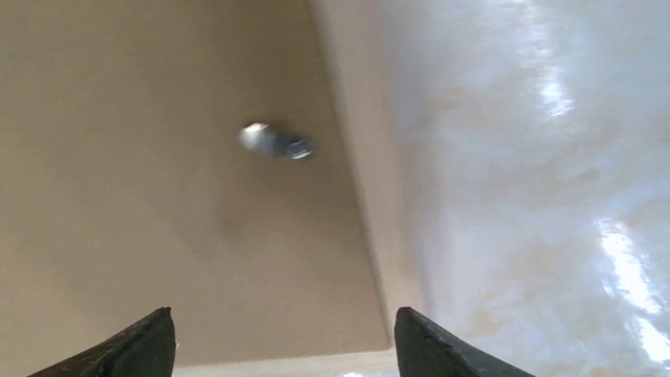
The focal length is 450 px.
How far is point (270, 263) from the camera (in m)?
0.167
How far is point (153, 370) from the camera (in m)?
0.123
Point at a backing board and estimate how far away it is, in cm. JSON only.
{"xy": [63, 156], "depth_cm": 15.7}
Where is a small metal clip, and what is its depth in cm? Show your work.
Position in the image: (274, 141)
Edge pixels: (240, 131), (311, 154)
Span in the image = √((311 - 240)² + (154 - 131)²) = 75 px
True span ≈ 2.4 cm
Depth = focal length × true span / span in the image = 450 × 2.4 / 75 = 14.4 cm
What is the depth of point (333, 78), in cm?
13.4
